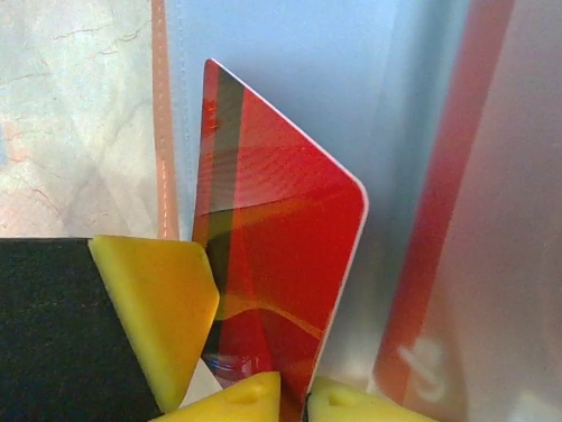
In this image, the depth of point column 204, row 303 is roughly 9.5cm.
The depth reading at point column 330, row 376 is 9.9cm.
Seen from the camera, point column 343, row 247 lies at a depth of 7.1cm.
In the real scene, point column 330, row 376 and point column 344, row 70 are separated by 6.6cm, point to point.
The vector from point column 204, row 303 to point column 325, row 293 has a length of 3.2cm.
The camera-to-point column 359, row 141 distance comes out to 8.5cm.
